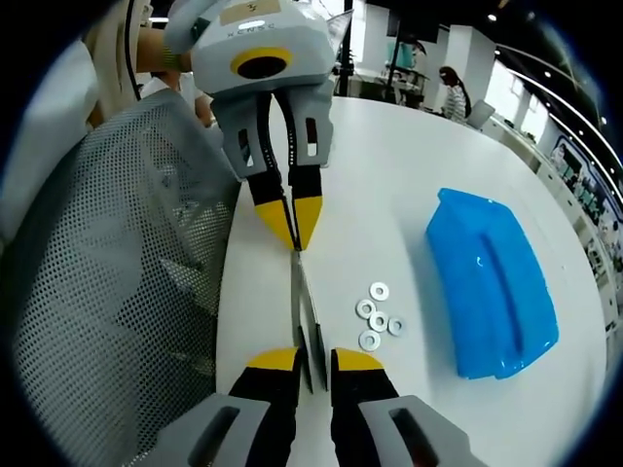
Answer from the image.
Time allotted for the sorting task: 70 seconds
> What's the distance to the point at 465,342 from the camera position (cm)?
The depth at the point at 465,342 is 11.3 cm.
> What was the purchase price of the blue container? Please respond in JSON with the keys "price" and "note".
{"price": null, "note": "The price cannot be determined from the photograph."}
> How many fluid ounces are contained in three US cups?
Three US cups contain 24 US fluid ounces.
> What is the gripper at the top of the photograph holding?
It is holding a slender, two-pronged metal tool that resembles a pair of tweezers.
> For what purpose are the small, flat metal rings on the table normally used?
Spreading the load beneath bolts or nuts
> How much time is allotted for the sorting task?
70 seconds
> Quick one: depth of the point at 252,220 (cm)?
The point at 252,220 sits 19.6 cm from the camera.
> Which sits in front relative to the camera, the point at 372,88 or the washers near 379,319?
In the depth comparison of the point at 372,88 and the washers near 379,319, the closer one is the washers near 379,319.
